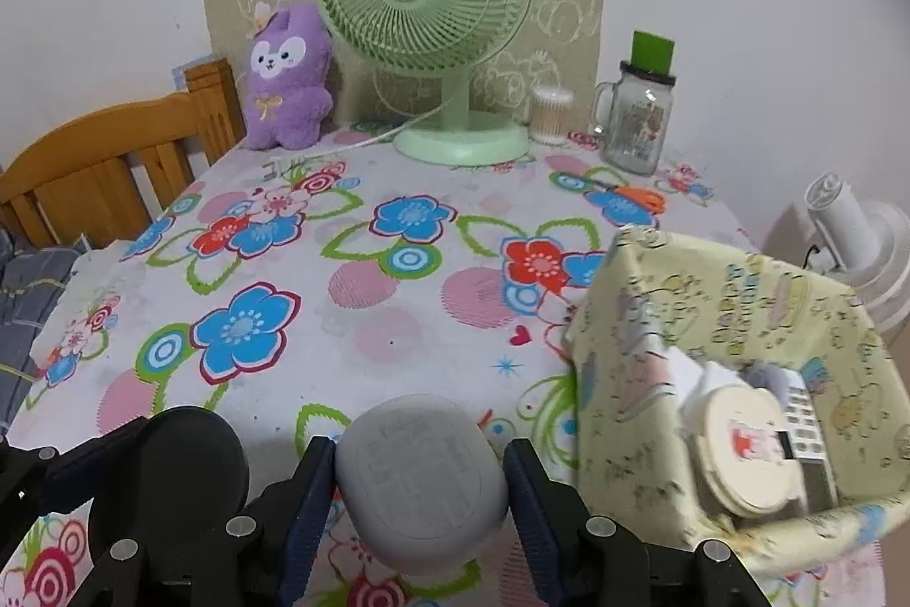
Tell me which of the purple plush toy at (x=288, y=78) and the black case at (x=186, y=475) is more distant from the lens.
The purple plush toy.
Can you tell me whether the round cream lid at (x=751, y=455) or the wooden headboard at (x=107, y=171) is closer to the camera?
The round cream lid.
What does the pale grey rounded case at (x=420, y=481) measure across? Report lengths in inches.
1.7 inches.
